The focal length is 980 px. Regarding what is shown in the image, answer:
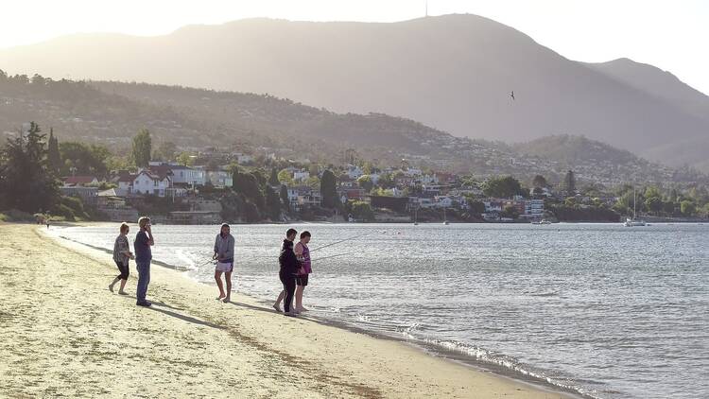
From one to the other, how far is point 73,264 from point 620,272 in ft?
107

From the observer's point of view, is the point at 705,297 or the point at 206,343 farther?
the point at 705,297

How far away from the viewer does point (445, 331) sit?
23516 mm

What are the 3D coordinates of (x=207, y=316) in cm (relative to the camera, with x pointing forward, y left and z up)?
(2092, 313, -248)

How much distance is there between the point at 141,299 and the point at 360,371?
712 centimetres

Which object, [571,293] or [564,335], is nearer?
[564,335]

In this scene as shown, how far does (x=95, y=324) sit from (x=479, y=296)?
66.3 feet

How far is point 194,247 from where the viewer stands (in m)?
69.8

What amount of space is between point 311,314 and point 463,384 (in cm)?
987

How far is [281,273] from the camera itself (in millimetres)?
22531

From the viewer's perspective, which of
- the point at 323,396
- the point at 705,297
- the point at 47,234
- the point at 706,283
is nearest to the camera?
the point at 323,396

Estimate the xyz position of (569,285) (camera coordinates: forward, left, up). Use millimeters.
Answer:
(43219, -9446, -3757)

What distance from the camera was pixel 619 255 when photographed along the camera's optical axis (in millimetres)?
78750

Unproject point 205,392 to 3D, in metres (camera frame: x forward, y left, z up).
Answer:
(12.20, 1.85, -2.40)

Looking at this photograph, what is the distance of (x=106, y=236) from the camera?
74.8 meters

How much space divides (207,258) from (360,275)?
11757 mm

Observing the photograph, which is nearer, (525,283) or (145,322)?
(145,322)

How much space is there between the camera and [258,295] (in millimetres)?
30812

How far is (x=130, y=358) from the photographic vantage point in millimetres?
13836

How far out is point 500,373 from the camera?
1723 centimetres

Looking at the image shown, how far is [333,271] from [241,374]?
1374 inches

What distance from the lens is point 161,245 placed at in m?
72.1

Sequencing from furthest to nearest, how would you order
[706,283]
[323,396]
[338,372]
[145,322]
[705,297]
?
[706,283] > [705,297] > [145,322] > [338,372] > [323,396]
